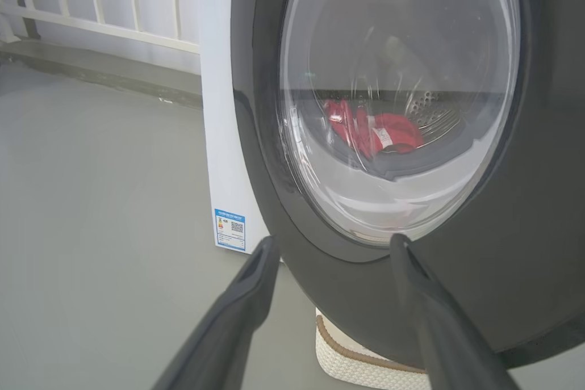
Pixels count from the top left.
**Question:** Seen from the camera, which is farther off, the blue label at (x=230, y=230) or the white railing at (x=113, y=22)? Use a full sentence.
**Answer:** Of the blue label at (x=230, y=230) and the white railing at (x=113, y=22), the more distant from the viewpoint is the white railing.

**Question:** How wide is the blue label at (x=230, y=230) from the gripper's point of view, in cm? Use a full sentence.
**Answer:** In reality, the blue label at (x=230, y=230) is 7.1 centimetres wide.

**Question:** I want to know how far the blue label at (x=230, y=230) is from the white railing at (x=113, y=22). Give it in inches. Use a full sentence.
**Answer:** The actual distance between the blue label at (x=230, y=230) and the white railing at (x=113, y=22) is close to 42.3 inches.

